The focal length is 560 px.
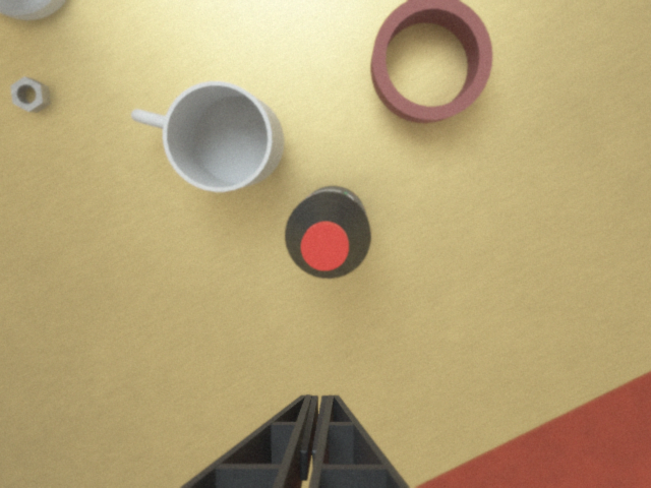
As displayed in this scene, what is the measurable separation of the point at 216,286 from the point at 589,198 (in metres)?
0.358

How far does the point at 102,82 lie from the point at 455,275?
36.4cm

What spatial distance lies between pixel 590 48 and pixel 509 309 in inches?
9.76

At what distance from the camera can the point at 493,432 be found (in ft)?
1.782

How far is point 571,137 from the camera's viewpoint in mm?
498

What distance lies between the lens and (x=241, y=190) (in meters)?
0.519

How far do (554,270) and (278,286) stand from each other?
0.262m

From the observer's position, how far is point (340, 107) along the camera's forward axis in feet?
1.651

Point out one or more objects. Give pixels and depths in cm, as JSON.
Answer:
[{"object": "bottle", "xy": [328, 236], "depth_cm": 35.4}, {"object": "nut", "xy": [21, 92], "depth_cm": 50.8}, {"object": "mug", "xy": [219, 136], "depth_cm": 50.8}]

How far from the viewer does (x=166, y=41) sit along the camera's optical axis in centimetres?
50.2

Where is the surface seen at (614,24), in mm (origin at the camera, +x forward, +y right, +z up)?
(481, 257, 194)

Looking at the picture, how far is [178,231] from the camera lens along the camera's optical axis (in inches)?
20.75

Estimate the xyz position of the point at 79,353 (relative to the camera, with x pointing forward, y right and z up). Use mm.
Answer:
(549, -233, -104)

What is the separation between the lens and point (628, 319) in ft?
1.707

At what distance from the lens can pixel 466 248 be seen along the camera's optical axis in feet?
1.697
